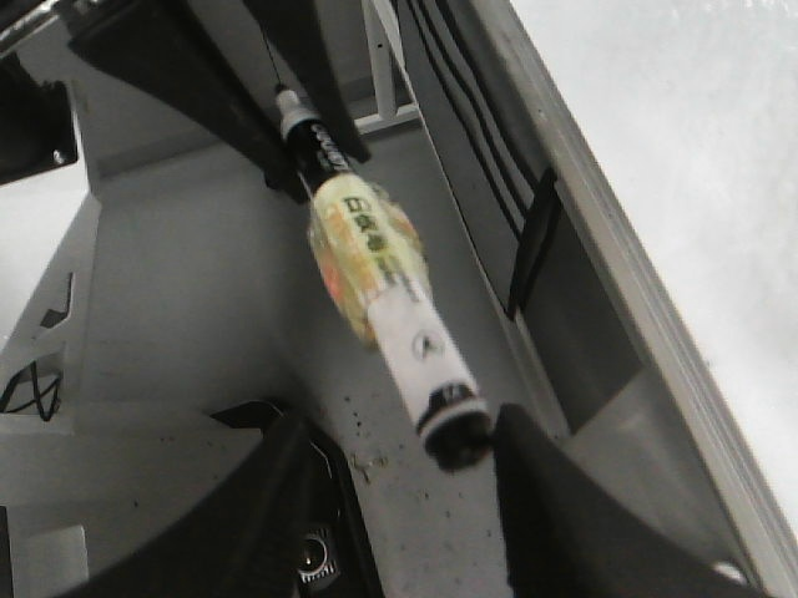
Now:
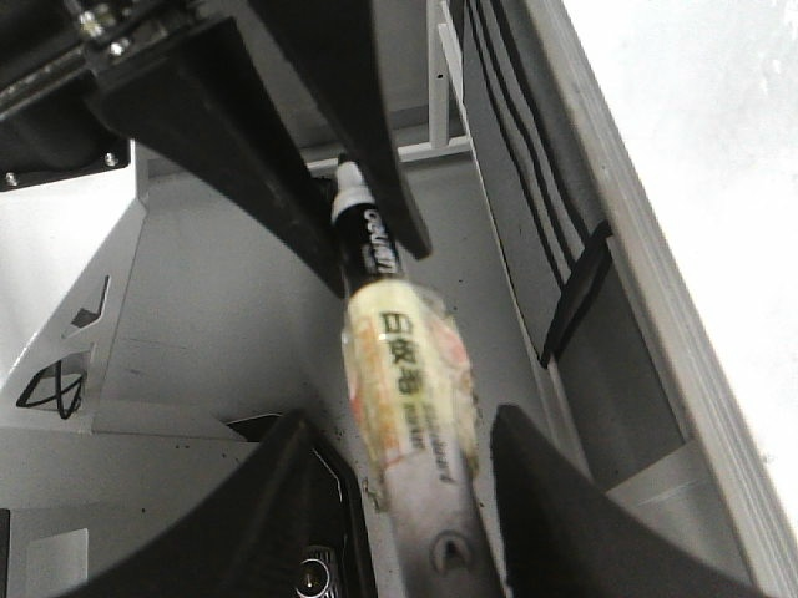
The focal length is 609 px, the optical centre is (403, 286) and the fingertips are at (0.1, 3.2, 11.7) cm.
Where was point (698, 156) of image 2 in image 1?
[624, 89]
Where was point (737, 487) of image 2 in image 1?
[687, 393]
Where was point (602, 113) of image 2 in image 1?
[533, 59]
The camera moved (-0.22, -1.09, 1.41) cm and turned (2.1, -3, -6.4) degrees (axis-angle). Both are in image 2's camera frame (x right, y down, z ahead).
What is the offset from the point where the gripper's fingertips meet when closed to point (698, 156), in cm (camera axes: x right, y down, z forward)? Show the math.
In image 1: (624, 89)
Lens distortion: small
Corrected for the turn = (624, 89) rotated by (-2.1, 3, 6.4) degrees = (678, 137)
Shift in x = 678 - 698 = -20 px
Pixels from centre = 678 - 403 = 275 px
Depth = (focal length * move right - pixels from centre * move ahead) / shift = (609 * (-0.22) - 275 * 1.41) / (-20) = (-133.98 - 387.75) / (-20) = -521.73 / (-20) = 26.1 cm
Right of the camera: about 12.5 cm
Down from the camera: about -5.5 cm
Offset = (right, down, depth) - fingertips = (12.5, -5.5, 26.1) - (0.1, 3.2, 11.7) = (12.4, -8.7, 14.4) cm
If I closed now, would that point be between the fingertips? no
